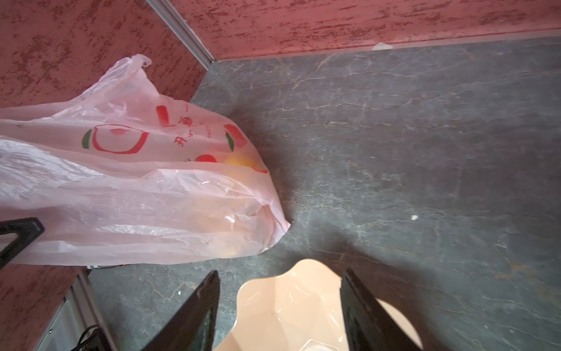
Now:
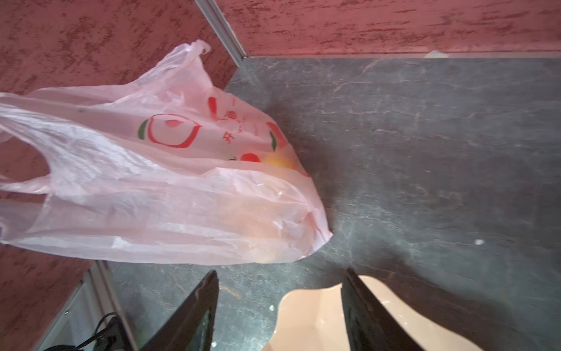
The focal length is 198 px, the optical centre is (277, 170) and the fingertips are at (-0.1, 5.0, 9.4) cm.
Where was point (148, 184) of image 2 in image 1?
[91, 190]
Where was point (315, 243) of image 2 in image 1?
[275, 235]
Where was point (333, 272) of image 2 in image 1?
[293, 260]
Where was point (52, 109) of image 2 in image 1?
out of view
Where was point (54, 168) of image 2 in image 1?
out of view
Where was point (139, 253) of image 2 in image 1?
[89, 256]
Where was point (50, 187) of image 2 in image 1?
out of view
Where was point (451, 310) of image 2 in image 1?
[391, 282]
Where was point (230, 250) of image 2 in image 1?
[183, 247]
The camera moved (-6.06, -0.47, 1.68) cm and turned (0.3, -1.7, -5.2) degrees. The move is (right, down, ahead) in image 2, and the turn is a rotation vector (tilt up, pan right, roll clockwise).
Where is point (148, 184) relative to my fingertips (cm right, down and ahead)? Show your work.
Same point in image 1: (91, 190)
Lens distortion: small
Corrected for the turn = (91, 190) rotated by (-0.3, 1.7, 5.2) degrees = (101, 174)
Parallax in x = 101 − 148 = -47 px
Pixels from centre = 101 − 277 = -176 px
Depth = (focal length × move right − pixels from centre × move ahead) ÷ parallax = (198 × (-6.06) − (-176) × 1.68) ÷ (-47) = (-1199.88 − (-295.68)) ÷ (-47) = -904.2 ÷ (-47) = 19.2 cm
Right of the camera = (x − centre x) × depth ÷ focal length = (148 − 277) × 19.2 ÷ 198 = -12.5 cm
Down from the camera = (y − centre y) × depth ÷ focal length = (184 − 170) × 19.2 ÷ 198 = 1.4 cm
From the fingertips = (right, down, depth) − fingertips = (-12.5, 1.4, 19.2) − (-0.1, 5.0, 9.4) = (-12.4, -3.6, 9.8) cm
Between the fingers? no
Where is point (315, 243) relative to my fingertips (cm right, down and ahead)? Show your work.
Same point in image 1: (275, 235)
Lens distortion: small
Corrected for the turn = (275, 235) rotated by (-0.3, 1.7, 5.2) degrees = (275, 236)
Parallax in x = 275 − 315 = -40 px
Pixels from centre = 275 − 277 = -2 px
Depth = (focal length × move right − pixels from centre × move ahead) ÷ parallax = (198 × (-6.06) − (-2) × 1.68) ÷ (-40) = (-1199.88 − (-3.36)) ÷ (-40) = -1196.52 ÷ (-40) = 29.9 cm
Right of the camera ≈ 5.8 cm
Down from the camera ≈ 10.4 cm
From the fingertips = (right, down, depth) − fingertips = (5.8, 10.4, 29.9) − (-0.1, 5.0, 9.4) = (5.9, 5.4, 20.5) cm
Between the fingers? no
